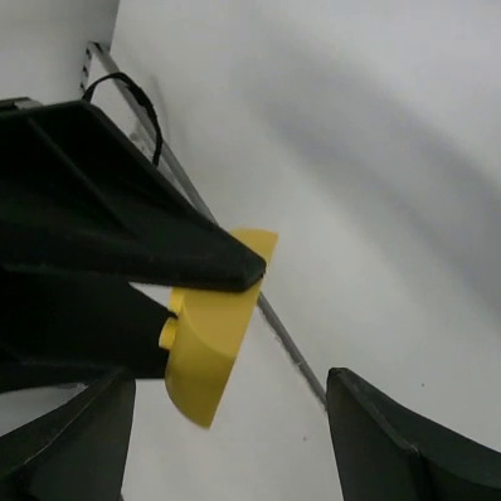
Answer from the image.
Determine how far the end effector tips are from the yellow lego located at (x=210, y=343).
3 cm
